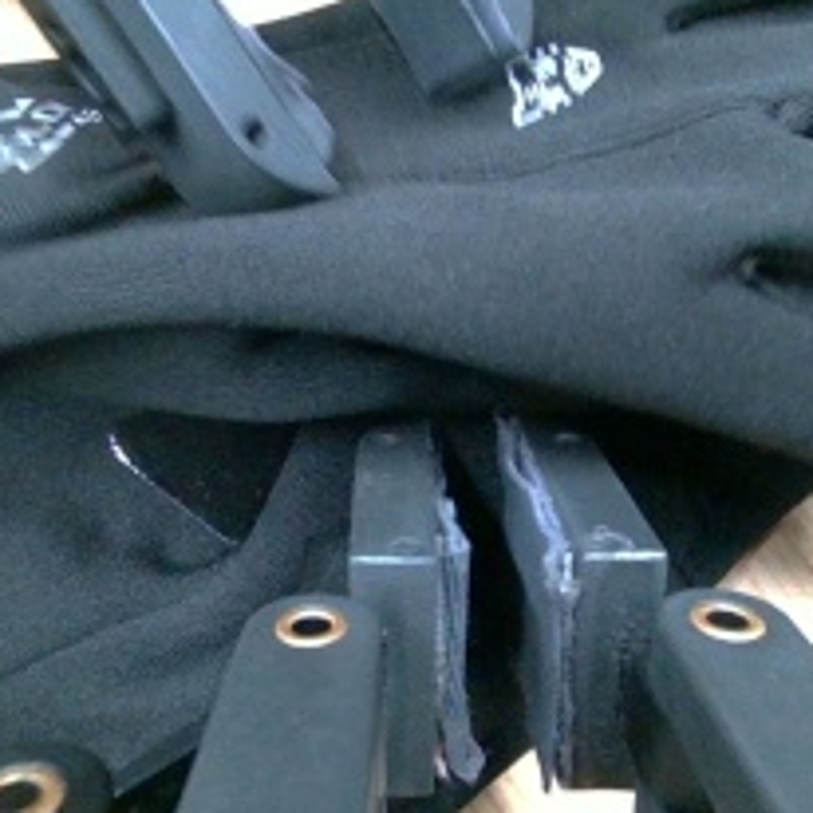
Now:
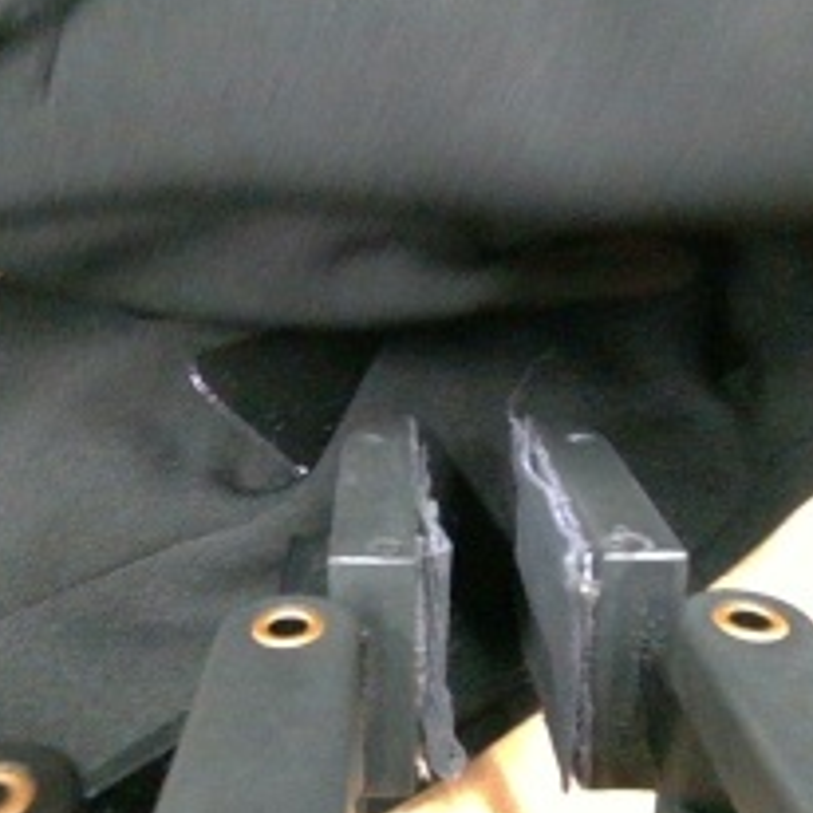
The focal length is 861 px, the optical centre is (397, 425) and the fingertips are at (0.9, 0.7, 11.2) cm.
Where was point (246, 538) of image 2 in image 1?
[177, 619]
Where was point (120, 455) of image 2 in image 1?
[36, 539]
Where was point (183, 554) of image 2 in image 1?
[109, 640]
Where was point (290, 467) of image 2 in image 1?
[221, 539]
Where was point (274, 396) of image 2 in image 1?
[199, 464]
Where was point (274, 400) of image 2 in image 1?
[199, 468]
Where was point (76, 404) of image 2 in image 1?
out of view
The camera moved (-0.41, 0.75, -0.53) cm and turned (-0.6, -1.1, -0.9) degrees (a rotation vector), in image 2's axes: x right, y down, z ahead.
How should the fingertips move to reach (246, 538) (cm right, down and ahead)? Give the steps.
Match in image 1: (177, 619)
Lens distortion: small
With the camera's turn undone = (177, 619) rotated by (0.6, 1.1, 0.9) degrees = (192, 605)
Shift in y = 605 - 538 = 67 px
Pixels from centre = 605 - 425 = 180 px
Depth = (focal length * move down - pixels from centre * move ahead) / shift = (861 * 0.75 - 180 * (-0.53)) / 67 = (645.75 - (-95.4)) / 67 = 741.15 / 67 = 11.1 cm
Right of the camera = (x - centre x) * depth / focal length = (246 - 397) * 11.1 / 861 = -1.9 cm
Down from the camera = (y - centre y) * depth / focal length = (538 - 425) * 11.1 / 861 = 1.5 cm
From the fingertips = (right, down, depth) - fingertips = (-1.9, 1.5, 11.1) - (0.9, 0.7, 11.2) = (-2.8, 0.8, -0.1) cm
Is that point where the fingertips would close? maybe
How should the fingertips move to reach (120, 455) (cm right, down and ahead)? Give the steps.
Match in image 1: (36, 539)
Lens distortion: small
With the camera's turn undone = (36, 539) rotated by (0.6, 1.1, 0.9) degrees = (54, 523)
Shift in y = 523 - 455 = 68 px
Pixels from centre = 523 - 425 = 98 px
Depth = (focal length * move down - pixels from centre * move ahead) / shift = (861 * 0.75 - 98 * (-0.53)) / 68 = (645.75 - (-51.94)) / 68 = 697.69 / 68 = 10.3 cm
Right of the camera = (x - centre x) * depth / focal length = (120 - 397) * 10.3 / 861 = -3.3 cm
Down from the camera = (y - centre y) * depth / focal length = (455 - 425) * 10.3 / 861 = 0.4 cm
From the fingertips = (right, down, depth) - fingertips = (-3.3, 0.4, 10.3) - (0.9, 0.7, 11.2) = (-4.2, -0.3, -0.9) cm
Is that point where the fingertips would close? maybe
